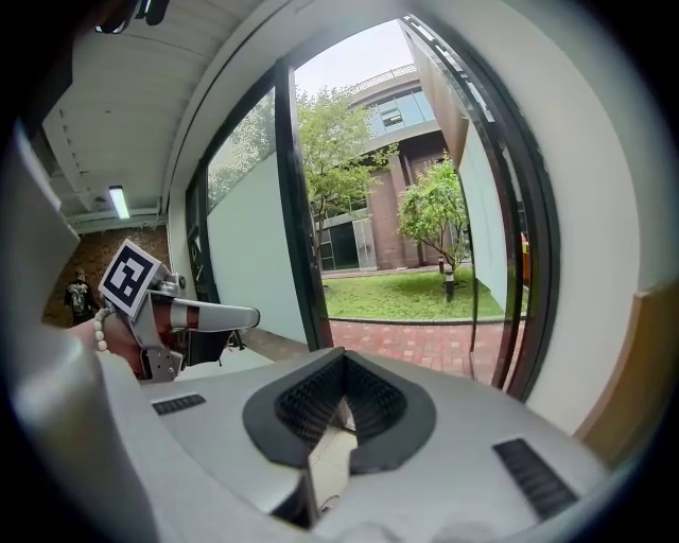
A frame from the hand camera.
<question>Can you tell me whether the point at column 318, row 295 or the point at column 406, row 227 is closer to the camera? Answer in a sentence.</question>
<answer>It looks like the point at column 318, row 295 is nearer.</answer>
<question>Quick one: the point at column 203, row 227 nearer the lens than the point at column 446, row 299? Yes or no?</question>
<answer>yes</answer>
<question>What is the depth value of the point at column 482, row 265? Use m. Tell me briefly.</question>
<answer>Depth: 0.8 m.</answer>
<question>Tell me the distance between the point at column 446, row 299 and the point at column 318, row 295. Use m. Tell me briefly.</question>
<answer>approx 2.6 m</answer>
